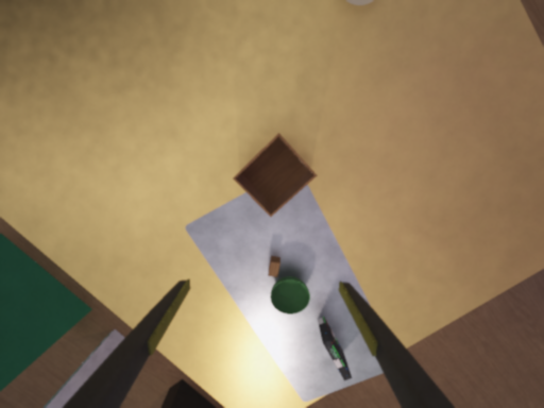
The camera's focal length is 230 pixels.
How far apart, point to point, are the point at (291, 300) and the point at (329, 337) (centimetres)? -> 11.0
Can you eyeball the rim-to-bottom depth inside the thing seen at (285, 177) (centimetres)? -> 7.6
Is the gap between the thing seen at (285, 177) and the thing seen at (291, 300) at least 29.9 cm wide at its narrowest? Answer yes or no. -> no
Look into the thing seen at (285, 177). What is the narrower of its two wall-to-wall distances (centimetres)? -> 9.0
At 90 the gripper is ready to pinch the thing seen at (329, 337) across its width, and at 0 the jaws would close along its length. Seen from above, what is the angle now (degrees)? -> 61
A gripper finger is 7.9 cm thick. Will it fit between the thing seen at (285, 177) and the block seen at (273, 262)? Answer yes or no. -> yes
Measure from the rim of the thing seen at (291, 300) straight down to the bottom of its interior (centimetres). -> 3.5
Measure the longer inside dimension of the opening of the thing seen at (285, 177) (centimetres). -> 10.3
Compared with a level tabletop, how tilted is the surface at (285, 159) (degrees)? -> 0
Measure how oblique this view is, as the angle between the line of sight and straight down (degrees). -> 15
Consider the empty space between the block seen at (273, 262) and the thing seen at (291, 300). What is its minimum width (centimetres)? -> 0.7
